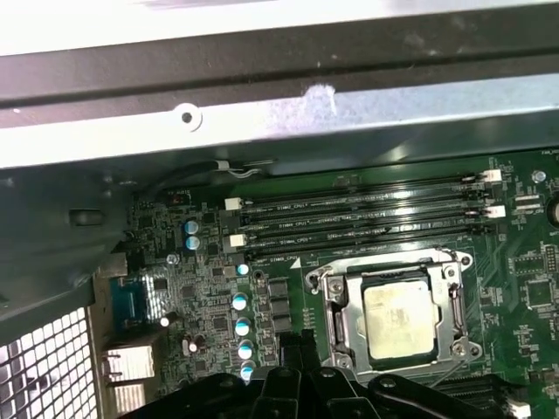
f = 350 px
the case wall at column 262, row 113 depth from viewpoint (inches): 2.3
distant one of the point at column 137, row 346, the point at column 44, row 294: point at column 137, row 346
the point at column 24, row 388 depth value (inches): 4.9
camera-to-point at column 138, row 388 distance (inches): 7.0
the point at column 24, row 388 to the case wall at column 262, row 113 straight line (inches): 5.4
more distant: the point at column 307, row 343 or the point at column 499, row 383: point at column 499, row 383
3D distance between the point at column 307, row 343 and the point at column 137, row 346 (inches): 3.7
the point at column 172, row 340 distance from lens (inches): 8.1
